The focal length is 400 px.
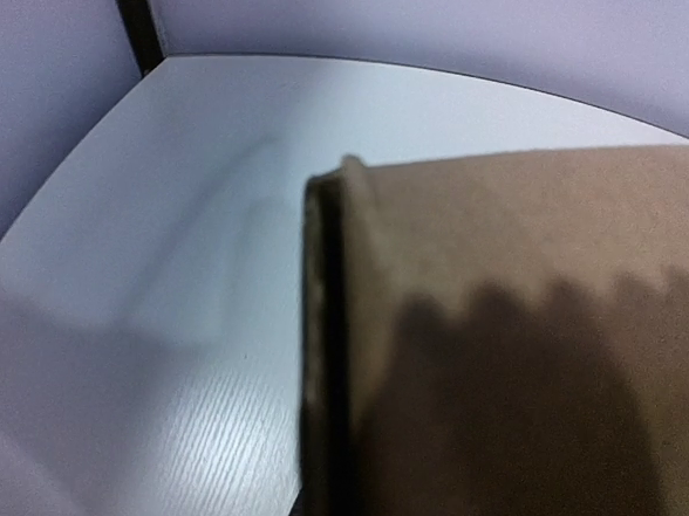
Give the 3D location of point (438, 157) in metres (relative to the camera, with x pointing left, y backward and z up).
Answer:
(-0.076, -0.312, 0.081)

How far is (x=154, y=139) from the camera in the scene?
13.49 inches

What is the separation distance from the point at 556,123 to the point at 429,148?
0.484 feet

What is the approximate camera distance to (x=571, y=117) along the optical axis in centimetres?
35.2

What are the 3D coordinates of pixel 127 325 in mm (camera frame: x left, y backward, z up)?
(139, -229, -44)

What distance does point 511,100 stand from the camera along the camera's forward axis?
368 mm

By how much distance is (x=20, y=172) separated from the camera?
1.105ft

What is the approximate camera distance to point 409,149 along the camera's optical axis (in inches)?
12.57

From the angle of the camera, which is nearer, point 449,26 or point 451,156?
point 451,156

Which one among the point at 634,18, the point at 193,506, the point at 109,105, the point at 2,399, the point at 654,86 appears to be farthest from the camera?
the point at 109,105

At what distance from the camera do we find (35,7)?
11.49 inches

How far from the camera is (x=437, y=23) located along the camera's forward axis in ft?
1.28

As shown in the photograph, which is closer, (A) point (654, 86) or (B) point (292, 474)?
(B) point (292, 474)

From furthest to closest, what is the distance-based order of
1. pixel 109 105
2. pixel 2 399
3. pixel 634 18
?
1. pixel 109 105
2. pixel 634 18
3. pixel 2 399

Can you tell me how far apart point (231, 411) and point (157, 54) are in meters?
0.52

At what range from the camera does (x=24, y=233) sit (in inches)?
10.98

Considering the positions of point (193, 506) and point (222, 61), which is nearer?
point (193, 506)

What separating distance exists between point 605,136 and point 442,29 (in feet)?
0.70

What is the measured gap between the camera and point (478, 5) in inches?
14.18

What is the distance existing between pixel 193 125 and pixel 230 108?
0.133 ft

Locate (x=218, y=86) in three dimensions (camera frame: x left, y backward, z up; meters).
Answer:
(0.136, -0.396, 0.188)

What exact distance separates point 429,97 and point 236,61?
0.24m

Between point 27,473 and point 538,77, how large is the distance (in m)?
0.60
